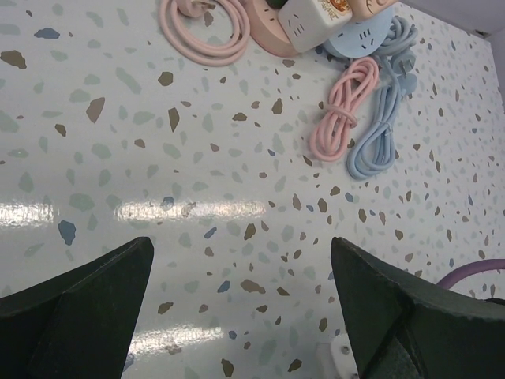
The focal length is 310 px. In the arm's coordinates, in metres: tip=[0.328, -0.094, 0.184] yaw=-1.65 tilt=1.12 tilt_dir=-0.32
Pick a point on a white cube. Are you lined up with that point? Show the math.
White cube: pixel (309, 21)
Going straight down, the gripper lands at: (168, 251)
Gap right in the image ≈ 0.125 m
Gap up in the image ≈ 0.258 m
Image right, in the arm's axes = (cos(yaw), sin(yaw)) = (cos(-1.65), sin(-1.65)) = (-0.079, -0.997)
Image up, in the arm's axes = (-sin(yaw), cos(yaw)) = (0.997, -0.079)
Move = gap right * image right + gap up * image up = 0.125 * (-0.079, -0.997) + 0.258 * (0.997, -0.079) = (0.247, -0.145) m
Goal = tip + move = (0.328, -0.094) + (0.247, -0.145) = (0.575, -0.239) m
Length of the move = sqrt(0.247^2 + (-0.145)^2) = 0.286 m
Lined up (within 0.02 m)? 0.286 >= 0.02, so no
